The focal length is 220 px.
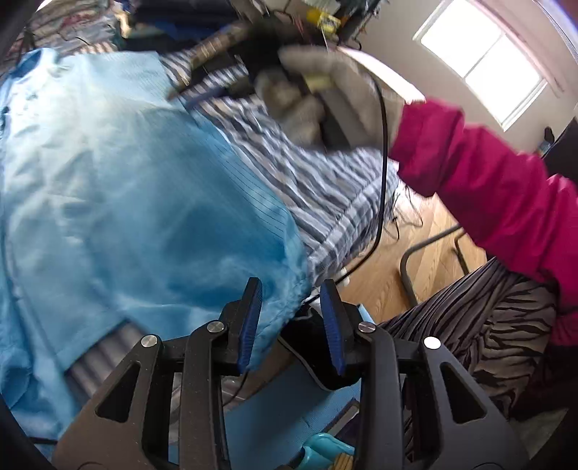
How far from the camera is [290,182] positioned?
0.825 feet

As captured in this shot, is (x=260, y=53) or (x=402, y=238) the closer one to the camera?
(x=260, y=53)

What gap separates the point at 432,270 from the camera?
73.6 cm

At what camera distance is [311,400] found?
1.156 feet

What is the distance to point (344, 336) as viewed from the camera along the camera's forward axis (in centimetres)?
7.2

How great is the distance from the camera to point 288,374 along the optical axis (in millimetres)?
375

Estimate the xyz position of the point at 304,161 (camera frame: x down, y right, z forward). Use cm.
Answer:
(-8.5, 1.9, 27.9)

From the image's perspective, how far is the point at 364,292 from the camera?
0.569 metres

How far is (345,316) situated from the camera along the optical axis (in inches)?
3.32

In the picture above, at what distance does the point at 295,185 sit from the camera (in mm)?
251

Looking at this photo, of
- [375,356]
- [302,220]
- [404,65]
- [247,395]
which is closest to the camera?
[375,356]

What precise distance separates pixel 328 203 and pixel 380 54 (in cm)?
336.0

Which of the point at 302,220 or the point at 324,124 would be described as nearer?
the point at 324,124

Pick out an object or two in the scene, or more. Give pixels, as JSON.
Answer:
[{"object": "large light-blue pinstriped garment", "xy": [119, 202]}, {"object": "pink sleeve", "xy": [484, 188]}]

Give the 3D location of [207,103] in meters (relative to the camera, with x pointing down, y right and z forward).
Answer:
(-0.182, -0.120, 0.276)

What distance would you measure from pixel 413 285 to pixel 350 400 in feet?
1.439

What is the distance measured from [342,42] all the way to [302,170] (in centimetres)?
300.7

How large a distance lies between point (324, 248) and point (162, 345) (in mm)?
173
